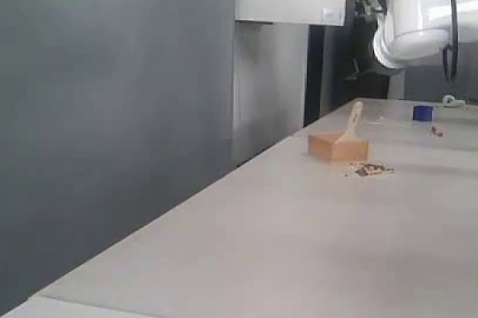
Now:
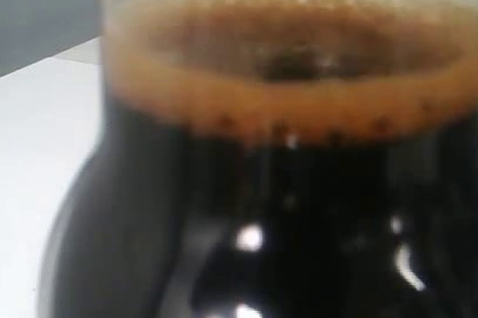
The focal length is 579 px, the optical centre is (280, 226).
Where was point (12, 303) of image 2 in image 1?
out of view
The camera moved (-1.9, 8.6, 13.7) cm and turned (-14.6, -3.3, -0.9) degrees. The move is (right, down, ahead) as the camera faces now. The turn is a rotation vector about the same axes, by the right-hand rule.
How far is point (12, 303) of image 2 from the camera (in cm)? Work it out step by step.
In image 1: out of view, so can't triangulate
Estimated depth ≈ 30.5 cm
